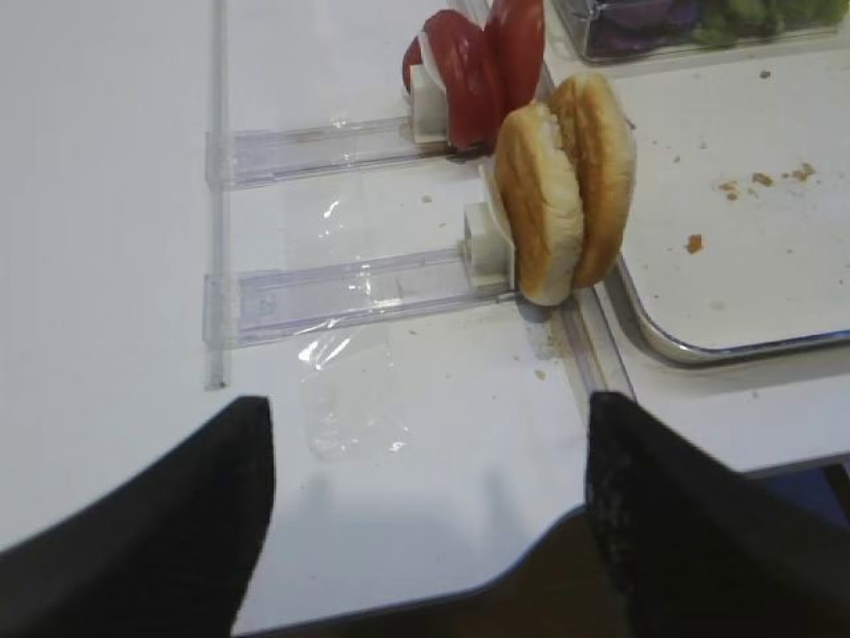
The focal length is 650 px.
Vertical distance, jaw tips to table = 6.3 inches
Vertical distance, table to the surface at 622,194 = 3.4 inches
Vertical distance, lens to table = 10.9 inches
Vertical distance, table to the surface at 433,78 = 1.9 inches
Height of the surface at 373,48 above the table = 0.0 inches
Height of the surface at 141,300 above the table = 0.0 inches
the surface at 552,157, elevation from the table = 3.4 inches
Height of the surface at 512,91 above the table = 1.9 inches
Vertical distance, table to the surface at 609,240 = 2.8 inches
